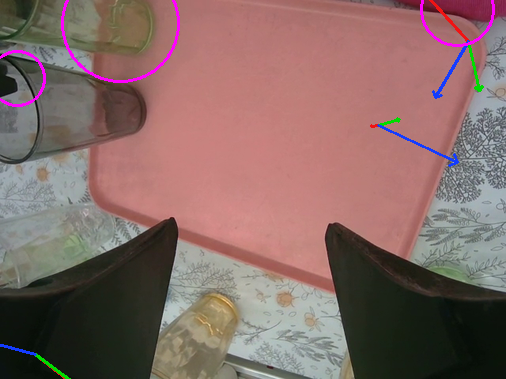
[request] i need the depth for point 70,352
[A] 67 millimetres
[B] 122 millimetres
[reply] [A]
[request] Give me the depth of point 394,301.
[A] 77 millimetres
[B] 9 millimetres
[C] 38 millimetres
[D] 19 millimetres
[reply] [A]
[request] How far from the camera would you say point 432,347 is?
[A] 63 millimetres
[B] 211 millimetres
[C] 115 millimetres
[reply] [A]
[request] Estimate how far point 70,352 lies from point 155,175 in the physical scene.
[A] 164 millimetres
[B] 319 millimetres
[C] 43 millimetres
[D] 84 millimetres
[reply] [B]
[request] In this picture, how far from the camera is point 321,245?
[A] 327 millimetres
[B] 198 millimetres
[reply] [A]
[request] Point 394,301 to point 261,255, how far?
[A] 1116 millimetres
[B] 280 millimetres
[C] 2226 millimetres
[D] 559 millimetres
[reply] [B]
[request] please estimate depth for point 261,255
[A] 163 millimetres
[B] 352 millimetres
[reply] [B]
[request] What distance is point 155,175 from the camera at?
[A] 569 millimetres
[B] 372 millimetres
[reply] [B]
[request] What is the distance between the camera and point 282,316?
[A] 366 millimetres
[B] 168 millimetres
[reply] [A]
